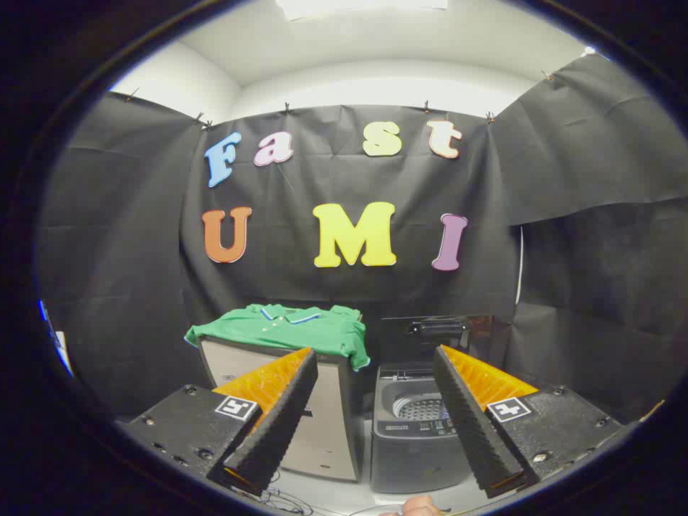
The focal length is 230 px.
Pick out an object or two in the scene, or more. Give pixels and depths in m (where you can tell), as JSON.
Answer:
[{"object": "pale cabinet", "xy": [317, 423], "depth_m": 0.373}, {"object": "green polo shirt", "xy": [282, 331], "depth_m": 0.488}, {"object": "grey washing machine", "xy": [411, 437]}]

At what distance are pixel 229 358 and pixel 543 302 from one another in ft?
3.561

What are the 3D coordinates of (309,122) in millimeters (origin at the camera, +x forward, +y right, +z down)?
(983, -210, -796)

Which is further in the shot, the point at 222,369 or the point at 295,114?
the point at 295,114

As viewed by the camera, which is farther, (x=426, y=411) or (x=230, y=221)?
(x=230, y=221)

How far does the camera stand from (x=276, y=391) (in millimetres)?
93

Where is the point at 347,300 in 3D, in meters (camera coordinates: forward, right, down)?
(1.011, 0.014, 0.216)

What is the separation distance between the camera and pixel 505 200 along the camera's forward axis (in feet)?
2.878

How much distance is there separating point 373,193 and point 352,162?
200mm

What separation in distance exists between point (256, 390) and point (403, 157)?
1.107 meters

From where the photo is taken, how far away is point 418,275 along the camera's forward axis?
0.980m

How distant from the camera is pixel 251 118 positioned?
100.5 cm

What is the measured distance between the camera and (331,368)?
374 mm

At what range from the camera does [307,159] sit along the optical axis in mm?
988

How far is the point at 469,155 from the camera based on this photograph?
92.1 cm

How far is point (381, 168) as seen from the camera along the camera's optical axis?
0.966m

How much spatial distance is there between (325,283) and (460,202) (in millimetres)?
751
